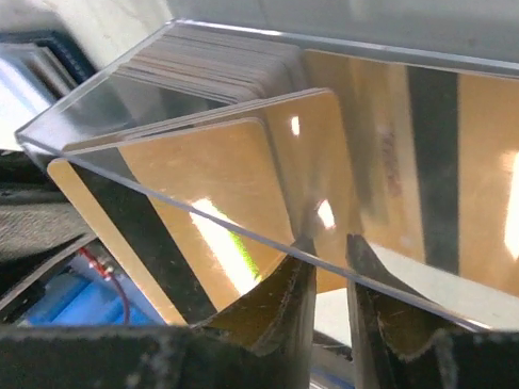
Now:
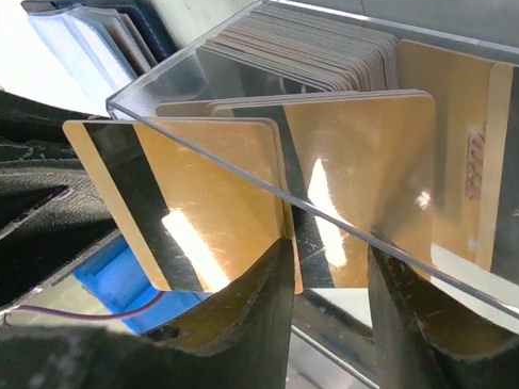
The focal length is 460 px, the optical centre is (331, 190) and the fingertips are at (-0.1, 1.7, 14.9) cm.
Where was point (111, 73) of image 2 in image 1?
[38, 108]
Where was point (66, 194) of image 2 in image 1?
out of view
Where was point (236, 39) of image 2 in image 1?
[148, 63]
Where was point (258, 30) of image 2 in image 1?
[169, 52]
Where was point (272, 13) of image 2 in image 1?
[183, 35]
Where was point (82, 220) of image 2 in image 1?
[5, 258]
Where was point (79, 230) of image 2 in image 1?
[2, 270]
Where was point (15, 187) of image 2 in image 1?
out of view
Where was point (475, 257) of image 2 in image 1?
[410, 252]
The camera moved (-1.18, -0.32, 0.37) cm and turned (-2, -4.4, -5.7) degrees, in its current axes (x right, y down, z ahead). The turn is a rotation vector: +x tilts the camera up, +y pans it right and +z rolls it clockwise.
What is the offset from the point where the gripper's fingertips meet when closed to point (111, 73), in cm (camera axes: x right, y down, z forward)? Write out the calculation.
Match in image 1: (38, 108)
Lens distortion: small
Corrected for the turn = (38, 108) rotated by (2, 4.4, 5.7) degrees = (93, 69)
Parallax in x = 93 − 111 = -18 px
Pixels from centre = 93 − 331 = -238 px
Depth = (focal length × move right − pixels from centre × move ahead) ÷ parallax = (460 × (-1.18) − (-238) × 0.37) ÷ (-18) = (-542.8 − (-88.06)) ÷ (-18) = -454.74 ÷ (-18) = 25.3 cm
Right of the camera = (x − centre x) × depth ÷ focal length = (111 − 331) × 25.3 ÷ 460 = -12.1 cm
Down from the camera = (y − centre y) × depth ÷ focal length = (73 − 190) × 25.3 ÷ 460 = -6.4 cm
Offset = (right, down, depth) − fingertips = (-12.1, -6.4, 25.3) − (-0.1, 1.7, 14.9) = (-12.0, -8.1, 10.4) cm
If I closed now, would that point be between the fingertips? no
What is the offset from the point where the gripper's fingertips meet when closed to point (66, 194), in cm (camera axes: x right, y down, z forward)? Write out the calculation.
Match in image 1: out of view, so can't triangulate
Depth by eye ≈ 13.6 cm
Right of the camera = (x − centre x) × depth ÷ focal length = (66 − 331) × 13.6 ÷ 460 = -7.8 cm
Down from the camera = (y − centre y) × depth ÷ focal length = (194 − 190) × 13.6 ÷ 460 = 0.1 cm
Offset = (right, down, depth) − fingertips = (-7.8, 0.1, 13.6) − (-0.1, 1.7, 14.9) = (-7.7, -1.6, -1.3) cm
If I closed now, would that point be between the fingertips? no
